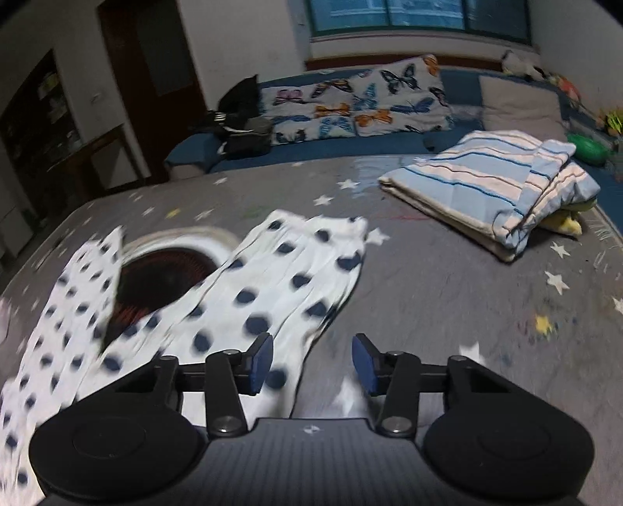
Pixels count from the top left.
Operator: Based on this photo, what's the distance between point (356, 310) and point (493, 183)? Report lengths in cm. Round it.
Robot: Somewhere around 20 cm.
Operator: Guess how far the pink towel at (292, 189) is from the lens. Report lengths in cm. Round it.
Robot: I'd need a view that shows the pink towel, and this one doesn't.
Operator: i need the depth for the folded striped blanket at (495, 191)
Report lengths in cm. Round it.
Robot: Depth: 25 cm.
Operator: Farther one, point (323, 30) or point (344, 245)?
Robot: Point (323, 30) is farther.
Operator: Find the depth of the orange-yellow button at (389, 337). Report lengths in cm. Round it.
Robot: I can't see the orange-yellow button here.
